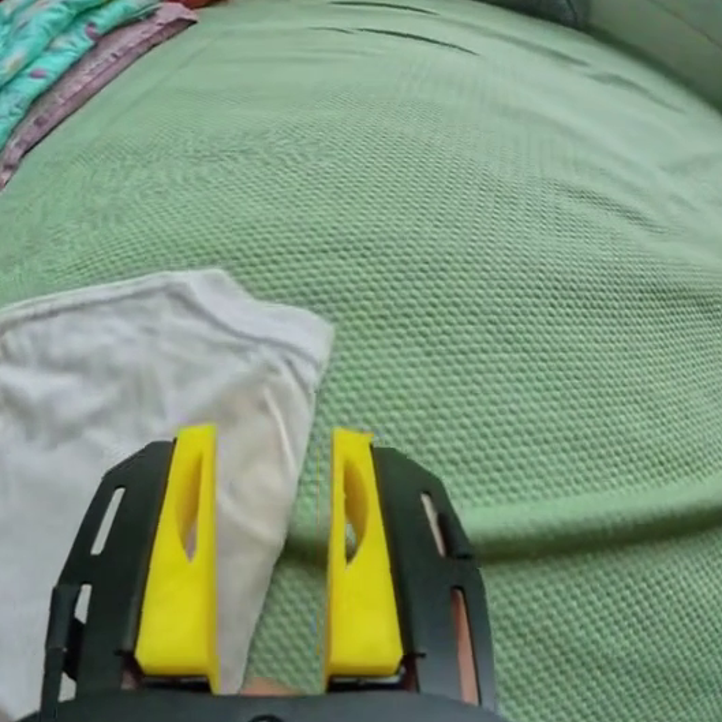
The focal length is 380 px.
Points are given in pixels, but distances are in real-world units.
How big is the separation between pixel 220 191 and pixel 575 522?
30.6 centimetres

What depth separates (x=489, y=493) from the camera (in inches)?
6.96

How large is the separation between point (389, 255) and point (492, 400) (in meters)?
0.104

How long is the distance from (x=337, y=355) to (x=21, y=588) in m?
0.239

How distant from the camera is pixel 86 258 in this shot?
9.29 inches

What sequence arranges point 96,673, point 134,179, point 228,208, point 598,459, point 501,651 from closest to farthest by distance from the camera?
point 96,673 → point 501,651 → point 598,459 → point 228,208 → point 134,179

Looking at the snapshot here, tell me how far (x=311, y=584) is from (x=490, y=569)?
8.9 cm

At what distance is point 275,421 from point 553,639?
0.186 metres

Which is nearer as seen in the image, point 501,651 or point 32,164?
point 501,651

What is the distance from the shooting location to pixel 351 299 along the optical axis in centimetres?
22.3

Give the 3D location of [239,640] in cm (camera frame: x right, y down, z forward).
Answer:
(-5.4, 13.2, 14.3)

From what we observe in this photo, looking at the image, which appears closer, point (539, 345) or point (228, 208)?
point (539, 345)

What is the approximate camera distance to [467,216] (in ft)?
0.860

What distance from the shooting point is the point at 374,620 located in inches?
2.36

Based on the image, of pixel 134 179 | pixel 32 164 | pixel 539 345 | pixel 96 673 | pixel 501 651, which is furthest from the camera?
pixel 32 164

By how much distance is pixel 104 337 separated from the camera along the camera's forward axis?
197 millimetres

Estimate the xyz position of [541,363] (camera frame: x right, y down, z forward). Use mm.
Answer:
(105, -2, 217)

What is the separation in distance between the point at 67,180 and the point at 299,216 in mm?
269

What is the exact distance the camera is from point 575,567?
16.8 cm

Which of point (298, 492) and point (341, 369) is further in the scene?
point (341, 369)

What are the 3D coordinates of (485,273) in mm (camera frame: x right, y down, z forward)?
(78, -56, 239)

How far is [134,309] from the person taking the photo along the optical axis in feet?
0.676

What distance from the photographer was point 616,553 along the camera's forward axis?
0.171m
